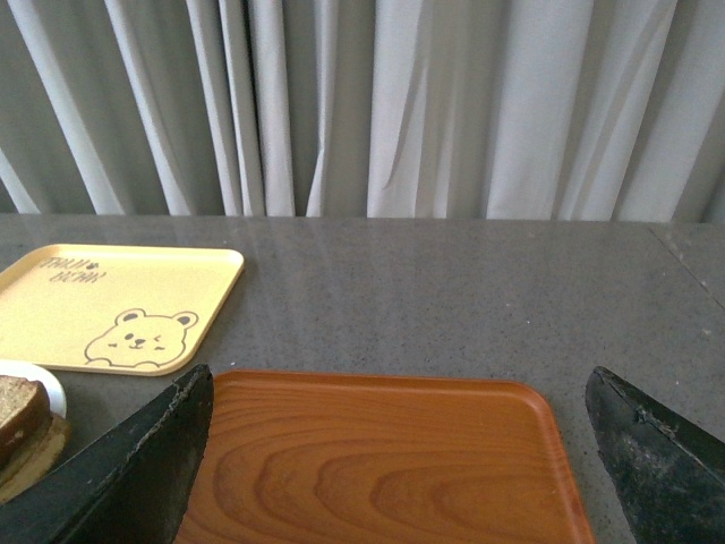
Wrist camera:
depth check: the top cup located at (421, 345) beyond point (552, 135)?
not found
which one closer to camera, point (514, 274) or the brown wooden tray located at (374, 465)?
the brown wooden tray located at (374, 465)
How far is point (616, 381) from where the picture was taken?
about 9.1 centimeters
